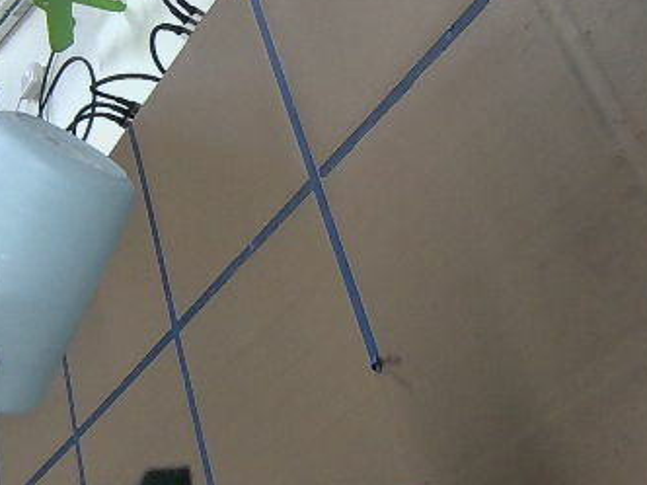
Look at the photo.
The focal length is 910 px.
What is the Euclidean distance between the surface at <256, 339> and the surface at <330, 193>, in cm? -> 14.4
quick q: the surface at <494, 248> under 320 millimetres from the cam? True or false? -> False
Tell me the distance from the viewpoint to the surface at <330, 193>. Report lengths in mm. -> 680
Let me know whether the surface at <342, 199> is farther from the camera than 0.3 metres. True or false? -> True
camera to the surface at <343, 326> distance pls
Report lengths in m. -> 0.658
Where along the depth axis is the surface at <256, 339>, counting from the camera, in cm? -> 74.7
